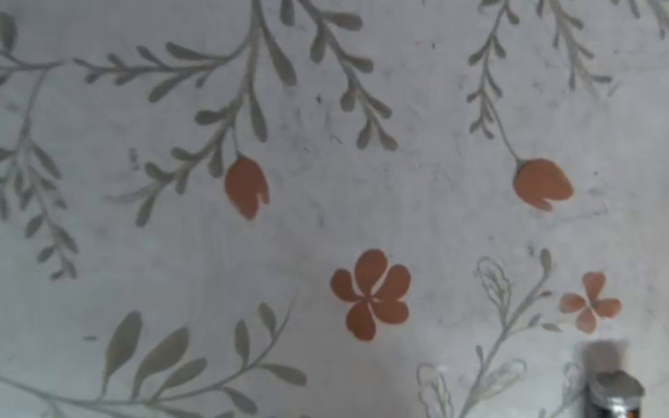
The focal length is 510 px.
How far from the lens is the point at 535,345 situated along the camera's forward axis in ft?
0.330

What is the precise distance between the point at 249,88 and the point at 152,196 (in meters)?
0.026

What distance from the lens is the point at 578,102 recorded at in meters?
0.092

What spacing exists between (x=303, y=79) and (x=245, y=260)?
1.33 inches

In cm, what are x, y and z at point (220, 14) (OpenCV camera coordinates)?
(-1.9, -3.1, 9.6)

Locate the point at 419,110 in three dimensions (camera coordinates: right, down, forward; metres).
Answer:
(0.016, -0.017, 0.095)

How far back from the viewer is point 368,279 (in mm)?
102

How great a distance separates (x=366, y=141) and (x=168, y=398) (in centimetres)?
6.3

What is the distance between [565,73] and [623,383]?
2.34 inches

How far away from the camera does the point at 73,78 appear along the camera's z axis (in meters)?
0.100

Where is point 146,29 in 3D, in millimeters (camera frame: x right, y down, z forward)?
(-31, -28, 98)

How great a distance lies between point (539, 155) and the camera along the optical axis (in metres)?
0.095

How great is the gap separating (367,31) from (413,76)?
0.011 metres

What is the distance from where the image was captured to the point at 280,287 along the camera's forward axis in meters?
0.103

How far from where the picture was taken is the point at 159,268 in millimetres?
105

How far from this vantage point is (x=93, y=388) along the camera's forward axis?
110 millimetres

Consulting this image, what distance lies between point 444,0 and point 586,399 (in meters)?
0.081

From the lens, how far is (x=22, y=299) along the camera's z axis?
10.8cm
